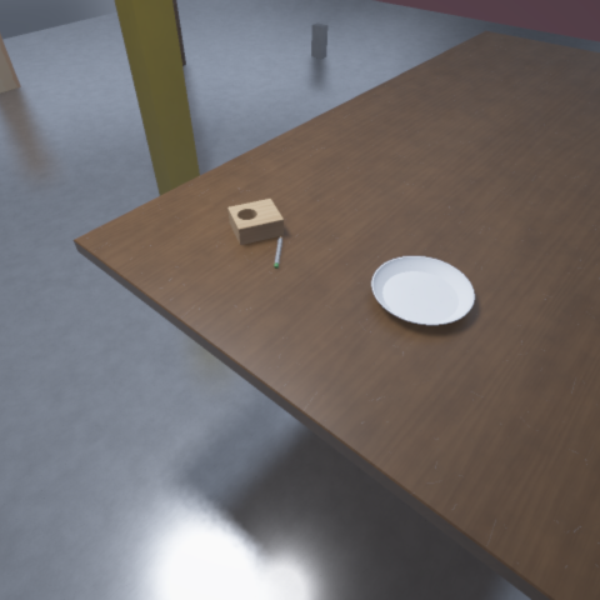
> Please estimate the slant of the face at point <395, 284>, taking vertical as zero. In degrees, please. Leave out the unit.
89
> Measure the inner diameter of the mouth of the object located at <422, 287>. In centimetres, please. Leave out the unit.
15.2
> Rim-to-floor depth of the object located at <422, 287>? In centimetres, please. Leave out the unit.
1.7
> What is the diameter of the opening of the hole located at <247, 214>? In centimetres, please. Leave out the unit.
3.7
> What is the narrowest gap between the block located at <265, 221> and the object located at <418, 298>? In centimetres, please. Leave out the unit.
19.5
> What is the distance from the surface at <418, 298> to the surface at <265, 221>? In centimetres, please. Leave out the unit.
29.5
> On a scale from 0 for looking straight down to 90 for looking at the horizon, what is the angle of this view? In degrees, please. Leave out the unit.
46
